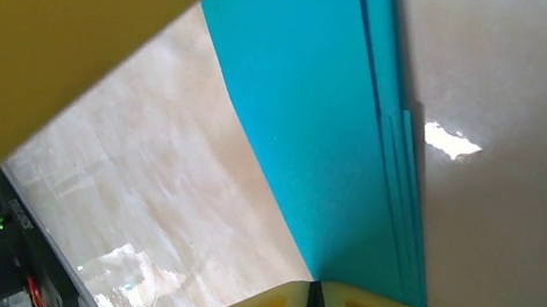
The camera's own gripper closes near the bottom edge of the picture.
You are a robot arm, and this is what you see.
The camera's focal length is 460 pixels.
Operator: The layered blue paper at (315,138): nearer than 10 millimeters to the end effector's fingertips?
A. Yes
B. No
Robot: B.
